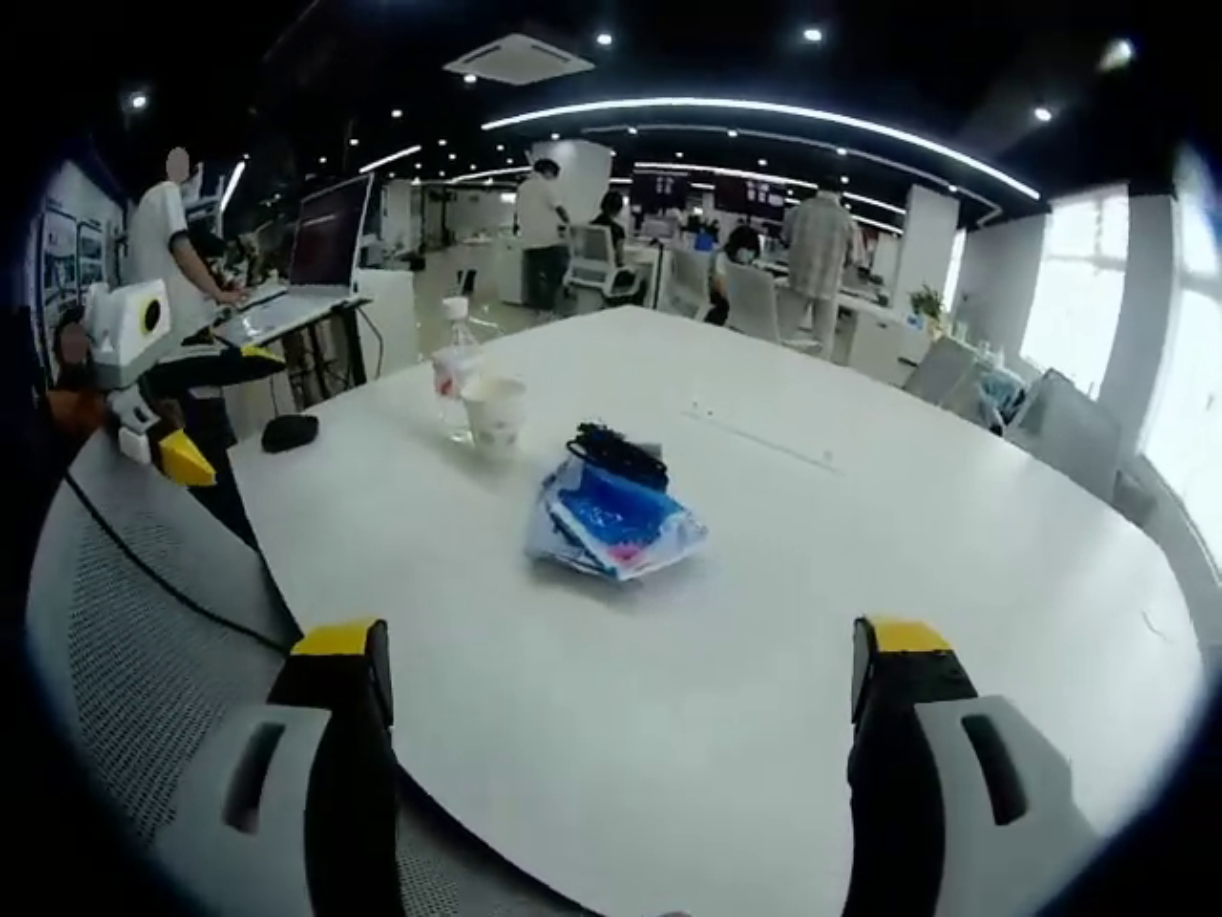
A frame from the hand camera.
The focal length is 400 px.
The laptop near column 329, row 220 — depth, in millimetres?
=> The laptop near column 329, row 220 appears at a camera distance of 573 millimeters.
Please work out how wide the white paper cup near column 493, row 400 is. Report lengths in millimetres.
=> Measured across, the white paper cup near column 493, row 400 comes to 62 millimeters.
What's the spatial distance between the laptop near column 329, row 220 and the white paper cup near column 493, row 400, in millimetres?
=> Straight-line distance, the laptop near column 329, row 220 to the white paper cup near column 493, row 400: 654 millimeters.
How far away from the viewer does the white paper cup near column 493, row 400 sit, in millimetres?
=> The estimated depth of the white paper cup near column 493, row 400 from the camera is 409 millimeters.
